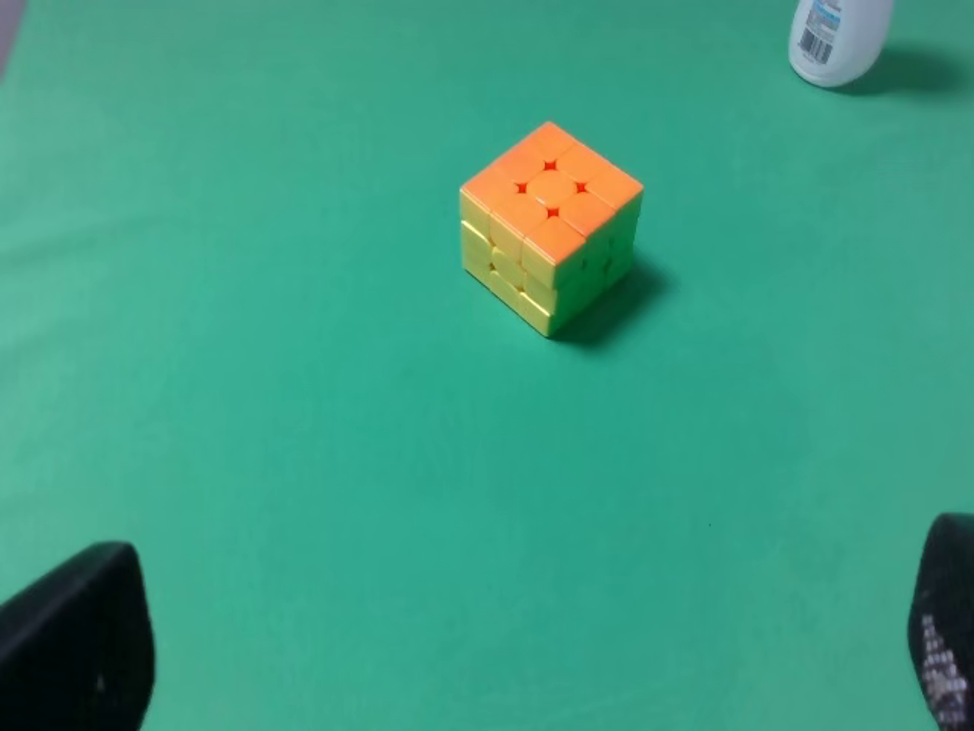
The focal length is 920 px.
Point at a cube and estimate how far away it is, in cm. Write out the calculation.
Location: (550, 217)
Edge pixels: (491, 292), (604, 160)
Apparent span = √((604 - 491)² + (292 - 160)²) = 174 px
True span ≈ 7.7 cm
Depth = focal length × true span / apparent span = 920 × 7.7 / 174 = 40.7 cm
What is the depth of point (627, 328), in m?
0.420
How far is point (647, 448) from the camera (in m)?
0.388
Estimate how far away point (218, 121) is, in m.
0.491
